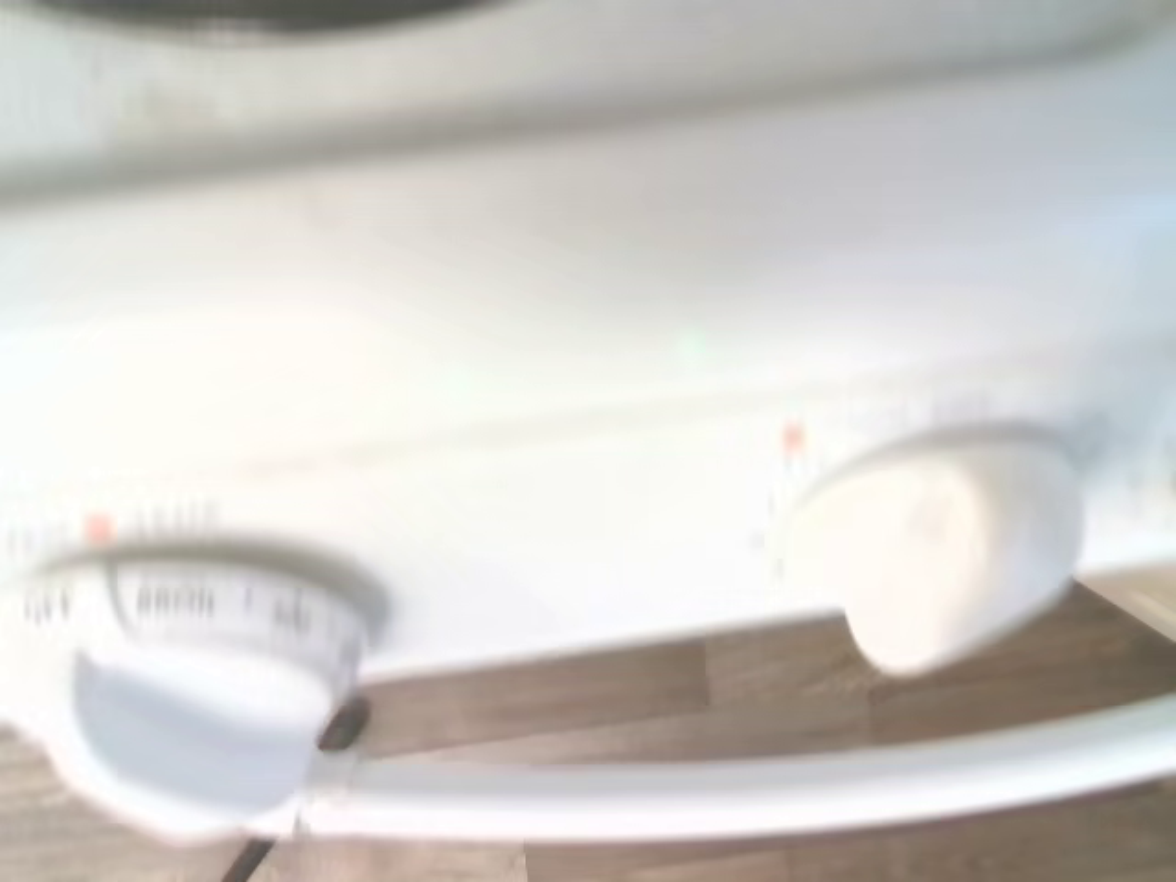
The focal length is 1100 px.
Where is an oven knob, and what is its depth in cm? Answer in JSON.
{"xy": [941, 542], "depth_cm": 17.4}
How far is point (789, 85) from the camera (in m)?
0.15
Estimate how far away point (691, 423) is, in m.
0.17
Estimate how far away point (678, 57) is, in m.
0.15
